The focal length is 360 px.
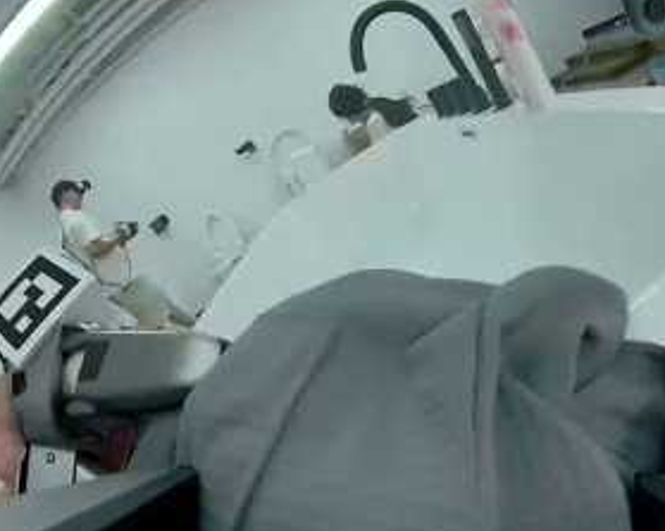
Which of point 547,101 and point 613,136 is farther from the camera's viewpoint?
point 547,101

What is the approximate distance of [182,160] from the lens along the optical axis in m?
3.284

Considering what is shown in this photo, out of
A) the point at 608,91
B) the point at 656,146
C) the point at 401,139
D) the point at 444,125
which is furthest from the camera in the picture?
the point at 401,139

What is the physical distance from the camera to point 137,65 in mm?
3000

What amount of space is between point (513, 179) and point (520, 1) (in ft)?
11.355

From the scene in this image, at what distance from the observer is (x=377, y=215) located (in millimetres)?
1421

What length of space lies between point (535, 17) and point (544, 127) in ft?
11.700

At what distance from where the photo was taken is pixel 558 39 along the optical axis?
9.217ft

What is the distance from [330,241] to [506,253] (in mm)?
792

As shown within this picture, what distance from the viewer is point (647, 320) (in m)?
0.102

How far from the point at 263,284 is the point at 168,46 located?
312.5cm

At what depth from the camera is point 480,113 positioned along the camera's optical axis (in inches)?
26.57

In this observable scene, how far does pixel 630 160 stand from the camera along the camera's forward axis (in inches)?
11.12

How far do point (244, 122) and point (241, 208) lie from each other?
0.768 meters

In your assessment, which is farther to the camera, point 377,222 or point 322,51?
point 322,51

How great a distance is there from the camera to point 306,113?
315.0 centimetres

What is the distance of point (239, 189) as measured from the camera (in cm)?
336.7

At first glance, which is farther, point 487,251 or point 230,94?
point 230,94

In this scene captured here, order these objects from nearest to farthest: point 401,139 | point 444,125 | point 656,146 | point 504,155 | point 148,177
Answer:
point 656,146
point 504,155
point 444,125
point 401,139
point 148,177

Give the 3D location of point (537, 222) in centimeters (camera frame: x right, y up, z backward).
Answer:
(34.4, 8.0, -55.2)

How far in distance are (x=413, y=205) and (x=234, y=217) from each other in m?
2.403

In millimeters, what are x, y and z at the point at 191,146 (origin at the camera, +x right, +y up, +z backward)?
(-1286, 1078, -3243)

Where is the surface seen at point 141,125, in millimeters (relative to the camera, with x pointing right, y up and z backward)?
(-1763, 1287, -3173)
